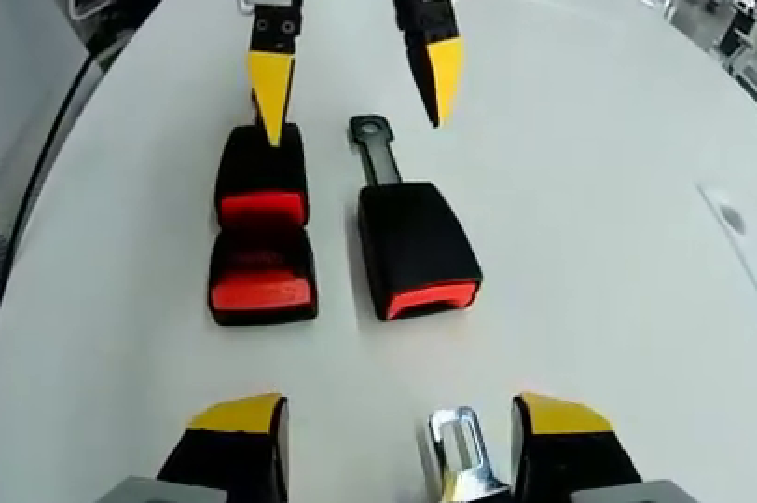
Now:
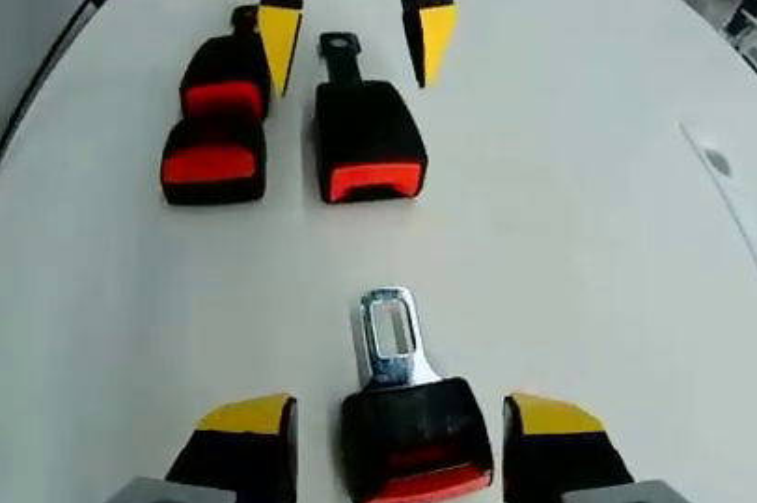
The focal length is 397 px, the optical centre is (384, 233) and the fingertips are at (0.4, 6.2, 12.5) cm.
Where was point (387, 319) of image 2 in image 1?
[451, 435]
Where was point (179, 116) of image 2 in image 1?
[217, 227]
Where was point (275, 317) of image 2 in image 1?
[343, 442]
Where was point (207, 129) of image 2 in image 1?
[253, 249]
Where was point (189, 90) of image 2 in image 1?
[224, 198]
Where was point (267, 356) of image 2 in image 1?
[339, 479]
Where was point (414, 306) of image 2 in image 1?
[476, 422]
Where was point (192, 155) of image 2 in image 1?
[242, 280]
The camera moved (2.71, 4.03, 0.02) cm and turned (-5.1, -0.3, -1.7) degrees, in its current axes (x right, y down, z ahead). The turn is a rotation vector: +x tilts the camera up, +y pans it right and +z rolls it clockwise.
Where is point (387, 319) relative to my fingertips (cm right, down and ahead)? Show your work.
Match in image 1: (451, 435)
Lens distortion: too large to triangulate
Depth ≈ 16.4 cm
Right of the camera = (x − centre x) × depth / focal length = (387 − 384) × 16.4 / 397 = 0.1 cm
Down from the camera = (y − centre y) × depth / focal length = (319 − 233) × 16.4 / 397 = 3.6 cm
Offset = (right, down, depth) − fingertips = (0.1, 3.6, 16.4) − (0.4, 6.2, 12.5) = (-0.3, -2.6, 3.9) cm
Between the fingers? no
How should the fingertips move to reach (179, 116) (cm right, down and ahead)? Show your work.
Match in image 1: (217, 227)
Lens distortion: too large to triangulate
Depth ≈ 21.7 cm
Right of the camera ≈ -12.8 cm
Down from the camera ≈ -7.3 cm
Offset = (right, down, depth) − fingertips = (-12.8, -7.3, 21.7) − (0.4, 6.2, 12.5) = (-13.2, -13.5, 9.2) cm
Between the fingers? no
